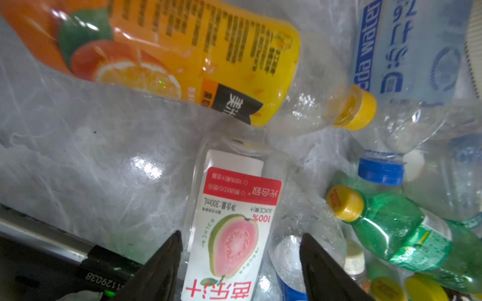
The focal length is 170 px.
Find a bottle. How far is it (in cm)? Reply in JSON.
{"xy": [405, 235], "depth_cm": 15.0}
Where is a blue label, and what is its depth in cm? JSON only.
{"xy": [372, 11], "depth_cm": 13.8}
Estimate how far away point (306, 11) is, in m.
0.147
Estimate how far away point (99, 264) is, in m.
0.146
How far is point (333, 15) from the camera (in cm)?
15.3
